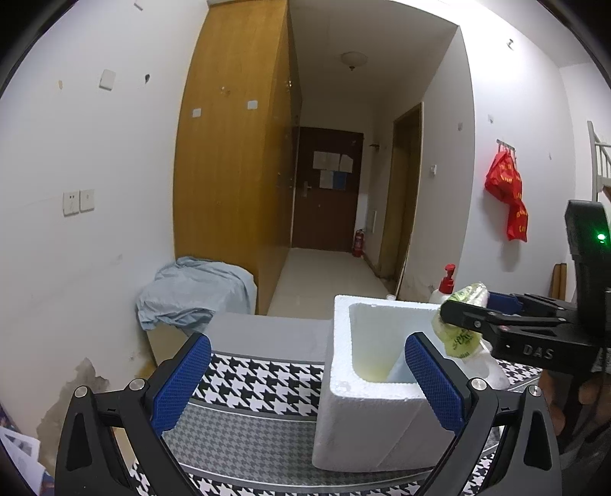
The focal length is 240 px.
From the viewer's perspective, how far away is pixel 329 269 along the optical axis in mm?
3108

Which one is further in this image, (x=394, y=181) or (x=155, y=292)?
(x=394, y=181)

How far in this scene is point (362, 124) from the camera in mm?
3302

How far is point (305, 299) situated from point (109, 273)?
69.01 inches

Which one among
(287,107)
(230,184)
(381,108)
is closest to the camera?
(230,184)

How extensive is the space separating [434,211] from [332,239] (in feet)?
7.789

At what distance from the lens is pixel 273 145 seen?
4.923 feet

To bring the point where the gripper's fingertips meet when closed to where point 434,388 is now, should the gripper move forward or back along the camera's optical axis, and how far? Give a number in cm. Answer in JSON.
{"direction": "back", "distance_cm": 5.5}

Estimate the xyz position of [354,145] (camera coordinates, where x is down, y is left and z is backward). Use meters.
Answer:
(-1.966, -0.778, -3.431)

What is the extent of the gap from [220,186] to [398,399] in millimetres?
1381

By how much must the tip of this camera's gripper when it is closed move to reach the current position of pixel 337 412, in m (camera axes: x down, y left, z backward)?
(0.078, -0.023, -0.024)

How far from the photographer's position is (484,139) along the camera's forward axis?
101.4 centimetres

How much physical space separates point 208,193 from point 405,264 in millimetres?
1821

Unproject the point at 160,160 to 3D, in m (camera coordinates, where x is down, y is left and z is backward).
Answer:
(-0.605, 0.838, -1.059)

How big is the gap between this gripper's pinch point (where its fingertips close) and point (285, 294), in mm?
2212

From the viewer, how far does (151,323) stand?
94.6cm

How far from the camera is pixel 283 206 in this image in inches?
101.69

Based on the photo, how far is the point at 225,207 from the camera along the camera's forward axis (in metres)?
1.308

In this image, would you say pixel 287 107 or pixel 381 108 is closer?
pixel 287 107

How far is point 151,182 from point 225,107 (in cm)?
61.6

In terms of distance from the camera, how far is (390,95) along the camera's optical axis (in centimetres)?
244.7

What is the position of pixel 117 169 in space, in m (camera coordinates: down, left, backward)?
(-0.432, 0.853, -0.735)

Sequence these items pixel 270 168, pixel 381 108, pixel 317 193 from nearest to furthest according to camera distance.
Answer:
pixel 270 168, pixel 381 108, pixel 317 193

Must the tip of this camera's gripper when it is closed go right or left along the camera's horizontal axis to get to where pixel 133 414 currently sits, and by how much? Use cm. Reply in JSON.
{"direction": "left", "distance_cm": 5.4}

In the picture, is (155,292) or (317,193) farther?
(317,193)

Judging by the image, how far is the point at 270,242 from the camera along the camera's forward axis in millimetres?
1835

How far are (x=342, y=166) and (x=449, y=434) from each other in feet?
12.676
